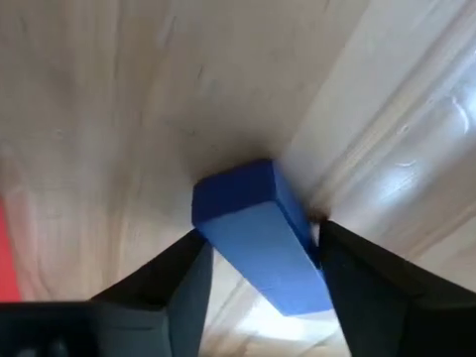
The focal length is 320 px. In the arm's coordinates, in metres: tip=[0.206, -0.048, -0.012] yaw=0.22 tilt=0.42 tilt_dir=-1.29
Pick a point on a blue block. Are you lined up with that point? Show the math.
Blue block: pixel (263, 238)
Spot straight below the gripper: (271, 234)
Offset right in the image ≈ -0.004 m
Offset up in the image ≈ 0.012 m
Image right, in the arm's axes = (cos(yaw), sin(yaw)) = (cos(0.22), sin(0.22)) = (0.976, 0.218)
Image up, in the arm's axes = (-sin(yaw), cos(yaw)) = (-0.218, 0.976)
Move = offset right × image right + offset up × image up = -0.004 × (0.976, 0.218) + 0.012 × (-0.218, 0.976) = (-0.007, 0.011) m
Target = tip + move = (0.206, -0.048) + (-0.007, 0.011) = (0.199, -0.037) m
Length of the move = √((-0.007)² + 0.011²) = 0.013 m
Lined up (within 0.02 m)? 0.013 < 0.02, so yes
